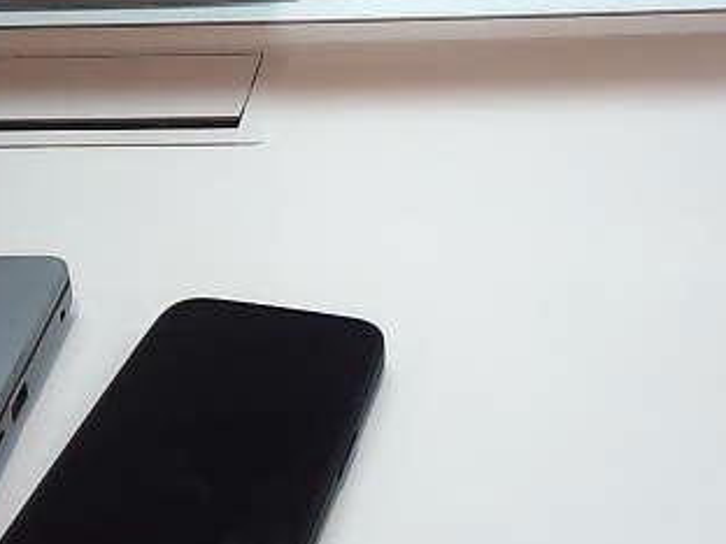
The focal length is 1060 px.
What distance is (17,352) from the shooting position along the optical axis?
1.119ft

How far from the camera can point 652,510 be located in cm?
30.1

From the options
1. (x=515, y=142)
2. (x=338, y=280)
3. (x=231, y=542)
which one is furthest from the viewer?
(x=515, y=142)

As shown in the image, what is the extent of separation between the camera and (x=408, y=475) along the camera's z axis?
0.316 m

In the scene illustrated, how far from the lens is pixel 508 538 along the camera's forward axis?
0.970 ft

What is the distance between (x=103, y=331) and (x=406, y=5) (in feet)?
1.115

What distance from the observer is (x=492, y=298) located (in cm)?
38.6

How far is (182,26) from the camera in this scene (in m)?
0.626

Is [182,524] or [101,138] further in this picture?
[101,138]

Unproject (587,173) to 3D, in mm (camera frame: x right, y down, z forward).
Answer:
(98, -43, 461)

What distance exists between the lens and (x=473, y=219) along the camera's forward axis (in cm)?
43.3

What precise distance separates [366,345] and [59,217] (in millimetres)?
169

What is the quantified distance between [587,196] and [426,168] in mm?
73

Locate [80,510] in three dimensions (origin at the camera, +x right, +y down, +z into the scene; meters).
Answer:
(-0.078, 0.065, 0.298)

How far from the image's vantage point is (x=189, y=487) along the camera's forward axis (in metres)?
0.303

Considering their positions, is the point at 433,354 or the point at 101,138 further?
the point at 101,138

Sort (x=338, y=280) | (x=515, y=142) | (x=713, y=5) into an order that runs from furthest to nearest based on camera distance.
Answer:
(x=713, y=5) → (x=515, y=142) → (x=338, y=280)

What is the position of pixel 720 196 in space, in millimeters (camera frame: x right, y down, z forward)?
(148, -32, 439)

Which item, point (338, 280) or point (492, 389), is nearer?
point (492, 389)

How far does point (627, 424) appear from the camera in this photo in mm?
330

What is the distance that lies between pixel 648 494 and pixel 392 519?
0.239ft

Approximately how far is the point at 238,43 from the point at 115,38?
0.076 meters

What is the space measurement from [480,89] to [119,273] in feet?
0.723
